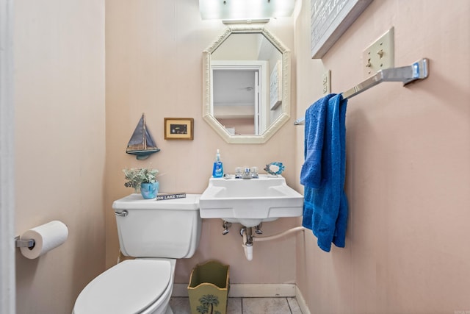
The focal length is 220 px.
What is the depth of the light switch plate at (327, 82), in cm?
95.1
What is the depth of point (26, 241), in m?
0.828
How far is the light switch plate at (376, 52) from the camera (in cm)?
61.6
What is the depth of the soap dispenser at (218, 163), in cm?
140.2
